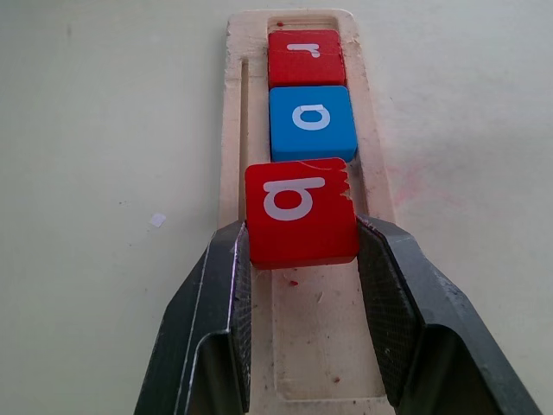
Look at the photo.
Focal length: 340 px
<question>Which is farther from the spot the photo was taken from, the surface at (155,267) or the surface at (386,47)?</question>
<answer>the surface at (386,47)</answer>
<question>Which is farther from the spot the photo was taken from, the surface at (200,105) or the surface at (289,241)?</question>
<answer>the surface at (200,105)</answer>
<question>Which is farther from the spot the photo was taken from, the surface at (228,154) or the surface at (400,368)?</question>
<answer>the surface at (228,154)</answer>
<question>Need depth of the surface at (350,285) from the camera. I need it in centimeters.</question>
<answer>approx. 11.4 cm</answer>
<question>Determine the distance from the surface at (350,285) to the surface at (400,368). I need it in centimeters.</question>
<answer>approx. 5.0 cm</answer>
